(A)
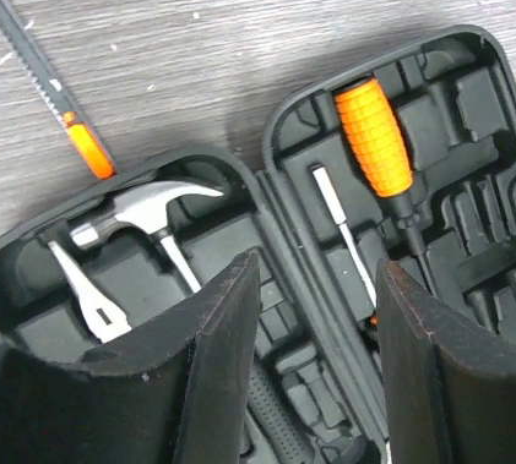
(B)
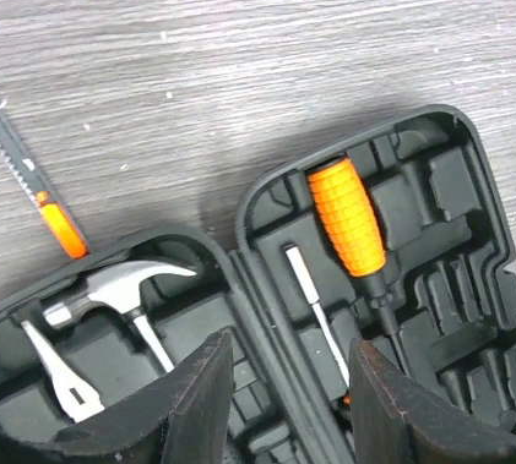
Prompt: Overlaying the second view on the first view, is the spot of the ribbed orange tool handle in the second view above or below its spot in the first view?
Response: Below.

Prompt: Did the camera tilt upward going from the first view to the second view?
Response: Yes.

